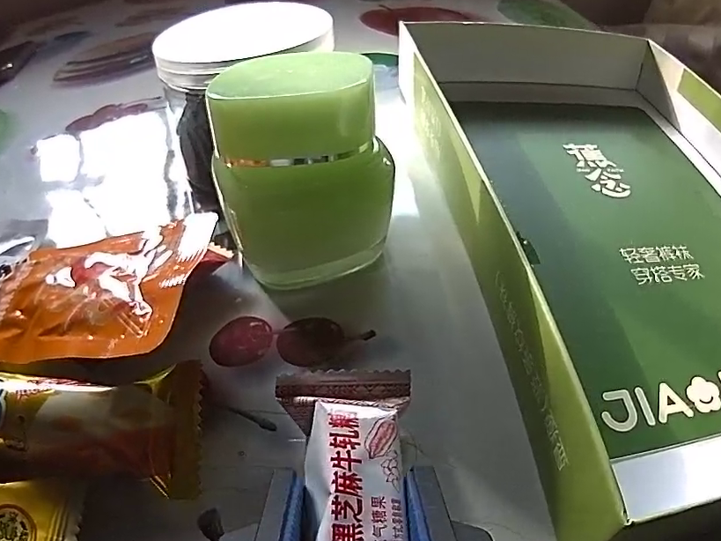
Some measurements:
To head to the open green box at (x=658, y=273), should the small white candy pack at (x=355, y=493) move down or up in the image? up
left or right: which way must the orange pouch at (x=77, y=300) shift to be centred horizontally in the frame? right
Suppose the small white candy pack at (x=355, y=493) doesn't move. Would the open green box at (x=658, y=273) have to travel farther from the camera or closer to the camera to reach it? closer
Hey, how would you shift the orange pouch at (x=77, y=300) so it ends up where the small white candy pack at (x=355, y=493) is? Use the camera's left/right, up/down and forward/back. Answer in m. 0.078 right, 0.044 down and 0.030 back
From the viewpoint of the camera, is the open green box at (x=658, y=273) to the right or left of the orange pouch at (x=77, y=300)? right
